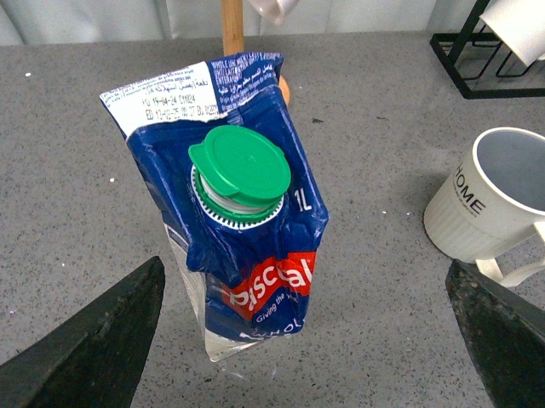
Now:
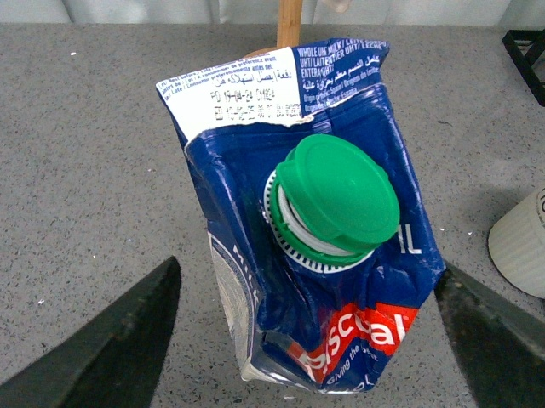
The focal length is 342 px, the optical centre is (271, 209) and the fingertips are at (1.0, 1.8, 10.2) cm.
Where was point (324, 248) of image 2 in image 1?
[235, 208]
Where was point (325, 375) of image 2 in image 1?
[252, 312]
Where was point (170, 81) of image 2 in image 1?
[111, 92]
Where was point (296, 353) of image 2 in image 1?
[226, 295]
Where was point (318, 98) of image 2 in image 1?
[232, 99]
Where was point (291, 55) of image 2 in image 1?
[206, 68]
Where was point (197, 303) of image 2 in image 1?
[165, 297]
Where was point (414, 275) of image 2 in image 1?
[309, 226]
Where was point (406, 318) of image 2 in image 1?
[309, 260]
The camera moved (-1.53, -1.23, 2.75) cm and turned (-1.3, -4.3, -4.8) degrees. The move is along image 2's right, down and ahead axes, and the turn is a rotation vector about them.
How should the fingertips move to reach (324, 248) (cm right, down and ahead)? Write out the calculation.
Match in image 1: (235, 208)
Lens distortion: small
With the camera's turn undone = (235, 208) rotated by (1.3, 4.3, 4.8) degrees = (261, 198)
Disparity in x = 261 − 324 = -63 px
Pixels from centre = 261 − 271 = -10 px
Depth = (focal length × move right − pixels from centre × move ahead) / disparity = (342 × (-1.53) − (-10) × 2.75) / (-63) = (-523.26 − (-27.5)) / (-63) = -495.76 / (-63) = 7.9 cm
Right of the camera = (x − centre x) × depth / focal length = (324 − 271) × 7.9 / 342 = 1.2 cm
Down from the camera = (y − centre y) × depth / focal length = (248 − 209) × 7.9 / 342 = 0.9 cm
Offset = (right, down, depth) − fingertips = (1.2, 0.9, 7.9) − (1.0, 1.8, 10.2) = (0.2, -0.9, -2.3) cm
Between the fingers? no
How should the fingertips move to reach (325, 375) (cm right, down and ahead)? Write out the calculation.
Match in image 1: (252, 312)
Lens distortion: small
With the camera's turn undone = (252, 312) rotated by (1.3, 4.3, 4.8) degrees = (270, 303)
Disparity in y = 303 − 375 = -72 px
Pixels from centre = 303 − 209 = 94 px
Depth = (focal length × move down − pixels from centre × move ahead) / disparity = (342 × (-1.23) − 94 × 2.75) / (-72) = (-420.66 − 258.5) / (-72) = -679.16 / (-72) = 9.4 cm
Right of the camera = (x − centre x) × depth / focal length = (325 − 271) × 9.4 / 342 = 1.5 cm
Down from the camera = (y − centre y) × depth / focal length = (375 − 209) × 9.4 / 342 = 4.6 cm
Offset = (right, down, depth) − fingertips = (1.5, 4.6, 9.4) − (1.0, 1.8, 10.2) = (0.5, 2.8, -0.8) cm
Between the fingers? no
